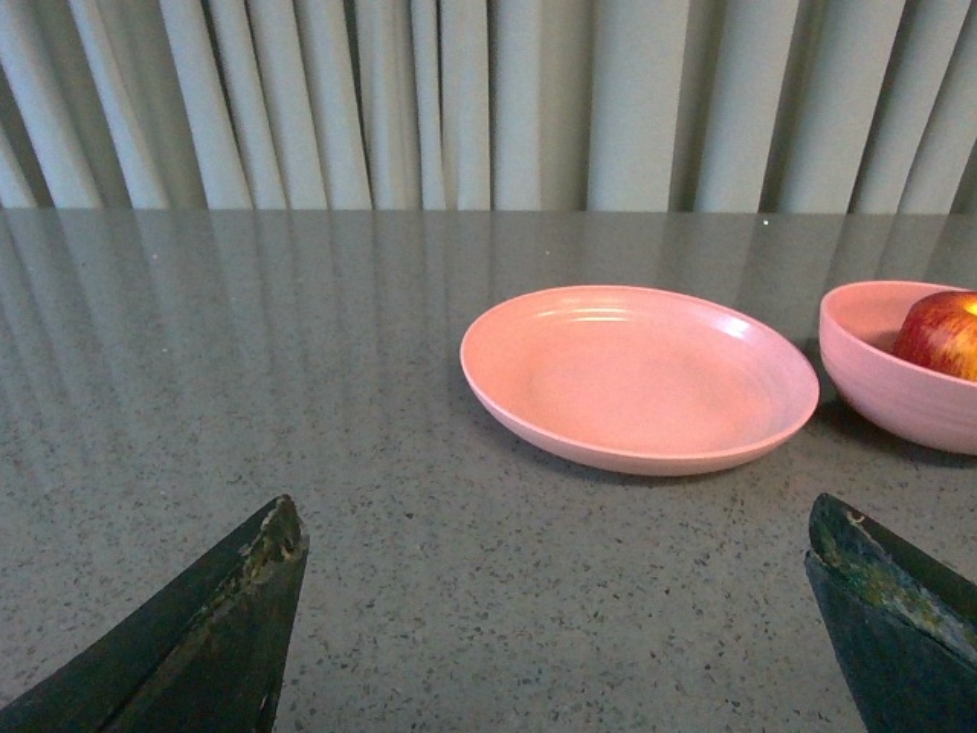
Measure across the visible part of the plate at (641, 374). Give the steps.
True span ≈ 18.3 cm
Edges: (459, 351), (813, 410)
Span in pixels = sqrt((813 - 459)^2 + (410 - 351)^2) = 359 px
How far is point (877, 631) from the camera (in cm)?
8.2
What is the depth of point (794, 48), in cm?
64.7
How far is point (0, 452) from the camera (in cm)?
30.8
